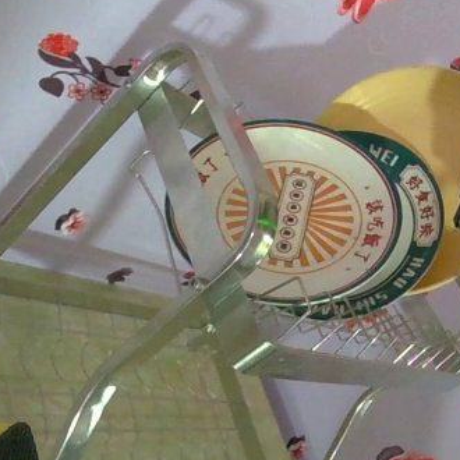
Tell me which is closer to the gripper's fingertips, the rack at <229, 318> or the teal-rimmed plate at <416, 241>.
rack
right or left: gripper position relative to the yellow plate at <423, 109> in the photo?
left
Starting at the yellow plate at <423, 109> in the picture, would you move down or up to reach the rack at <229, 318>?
down
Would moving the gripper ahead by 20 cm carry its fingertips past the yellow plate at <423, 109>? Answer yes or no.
No
